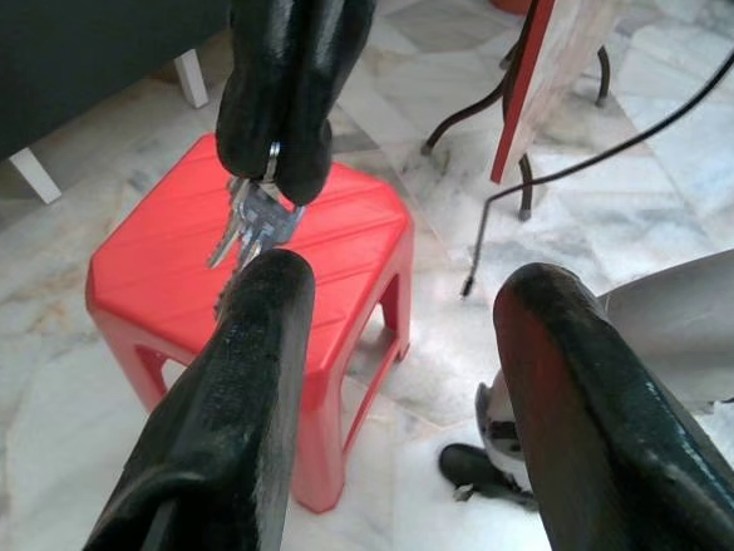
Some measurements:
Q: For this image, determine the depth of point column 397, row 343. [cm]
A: 81 centimetres from the camera.
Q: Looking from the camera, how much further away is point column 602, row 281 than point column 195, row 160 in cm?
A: Roughly 42 centimetres farther from the camera.
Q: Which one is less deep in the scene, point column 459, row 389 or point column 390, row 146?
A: It's point column 459, row 389.
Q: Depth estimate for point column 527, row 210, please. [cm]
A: Somewhere near 106 centimetres.
